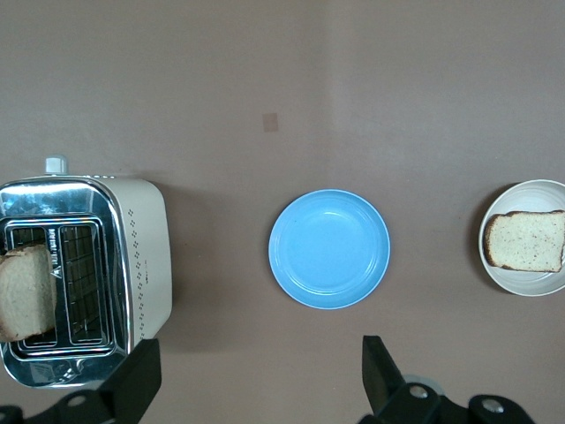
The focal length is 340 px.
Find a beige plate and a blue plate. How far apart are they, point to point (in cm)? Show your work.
Beige plate: pixel (531, 283), depth ≈ 58.2 cm
Blue plate: pixel (329, 248), depth ≈ 57.2 cm
Gap across the image ≈ 35.3 cm
Depth gap = 58.2 − 57.2 = 1.0 cm
Total distance = √(gap across the image² + depth gap²) = √(35.3² + 1.0²) = 35.3 cm
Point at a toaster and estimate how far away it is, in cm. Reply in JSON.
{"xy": [132, 256], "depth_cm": 41.0}
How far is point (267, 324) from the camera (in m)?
0.587
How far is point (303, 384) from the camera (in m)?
0.600
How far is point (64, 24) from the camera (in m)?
0.529
